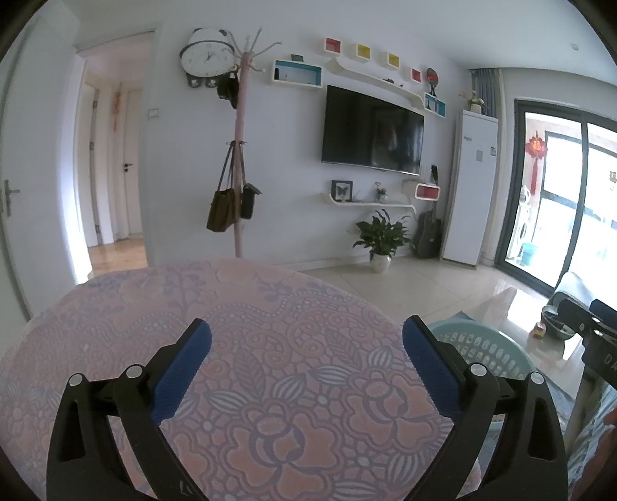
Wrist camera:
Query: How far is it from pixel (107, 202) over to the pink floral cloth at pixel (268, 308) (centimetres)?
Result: 320 cm
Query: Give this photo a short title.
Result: Living room beyond a patterned table
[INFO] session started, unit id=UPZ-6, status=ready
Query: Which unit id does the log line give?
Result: The unit id in the log line is UPZ-6.
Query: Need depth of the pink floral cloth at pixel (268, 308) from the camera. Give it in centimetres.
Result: 30 cm
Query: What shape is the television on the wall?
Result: The television is a flat rectangle.
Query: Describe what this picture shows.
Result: Between two dark gripper fingers, a table with a pink floral covering stands in a white-walled living room with a wall-mounted TV, small shelves, a potted plant, a coat stand and glass sliding doors.
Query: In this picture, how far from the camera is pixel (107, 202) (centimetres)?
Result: 221 cm
